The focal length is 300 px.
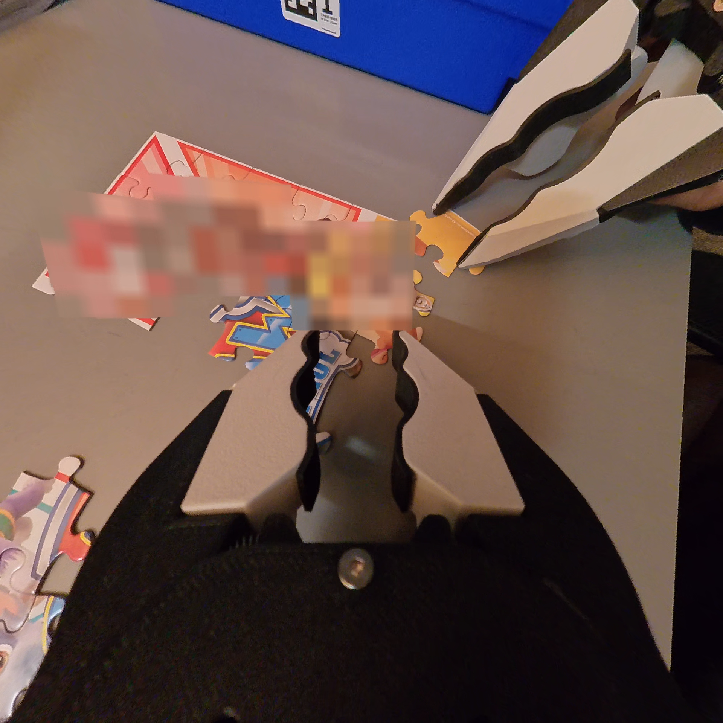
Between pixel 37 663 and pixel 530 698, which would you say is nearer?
pixel 530 698

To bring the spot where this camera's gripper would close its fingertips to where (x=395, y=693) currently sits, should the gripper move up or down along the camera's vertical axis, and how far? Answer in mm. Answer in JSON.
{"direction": "down", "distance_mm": 56}

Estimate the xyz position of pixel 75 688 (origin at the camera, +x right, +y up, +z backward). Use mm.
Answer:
(-38, -44, -41)

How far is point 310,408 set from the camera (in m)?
0.15

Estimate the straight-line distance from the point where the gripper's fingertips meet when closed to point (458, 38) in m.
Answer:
0.18

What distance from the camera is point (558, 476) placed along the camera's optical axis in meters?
0.07

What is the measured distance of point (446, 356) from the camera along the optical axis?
0.16 metres

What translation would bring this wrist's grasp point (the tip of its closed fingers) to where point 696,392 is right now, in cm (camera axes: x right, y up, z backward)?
(26.0, -3.8, -8.3)

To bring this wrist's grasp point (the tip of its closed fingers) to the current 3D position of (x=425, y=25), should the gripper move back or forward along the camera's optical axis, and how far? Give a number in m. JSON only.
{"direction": "forward", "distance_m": 0.025}

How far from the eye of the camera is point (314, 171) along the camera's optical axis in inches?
7.50

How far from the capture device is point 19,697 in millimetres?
115

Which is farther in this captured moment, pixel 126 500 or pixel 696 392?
pixel 696 392

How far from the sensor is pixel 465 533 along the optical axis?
2.55 inches

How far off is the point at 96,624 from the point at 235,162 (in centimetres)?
21.9

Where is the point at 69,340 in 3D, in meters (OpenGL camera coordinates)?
(-0.147, 0.010, -0.152)

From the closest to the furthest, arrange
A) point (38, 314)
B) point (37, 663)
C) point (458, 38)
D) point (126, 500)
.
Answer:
point (126, 500)
point (37, 663)
point (38, 314)
point (458, 38)

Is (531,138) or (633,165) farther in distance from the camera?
(531,138)

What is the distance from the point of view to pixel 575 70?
128mm

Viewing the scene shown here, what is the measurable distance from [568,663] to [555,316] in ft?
0.56

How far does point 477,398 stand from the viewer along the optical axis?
9.2 centimetres

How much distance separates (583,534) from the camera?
0.06 m

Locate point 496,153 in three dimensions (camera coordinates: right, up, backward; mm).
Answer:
(67, 104, -152)

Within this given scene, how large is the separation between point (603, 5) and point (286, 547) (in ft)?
0.71

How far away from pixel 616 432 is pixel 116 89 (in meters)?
0.36

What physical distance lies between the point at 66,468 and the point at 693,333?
16.64 inches

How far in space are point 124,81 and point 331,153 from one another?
0.474 feet

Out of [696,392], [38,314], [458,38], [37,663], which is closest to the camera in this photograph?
[37,663]
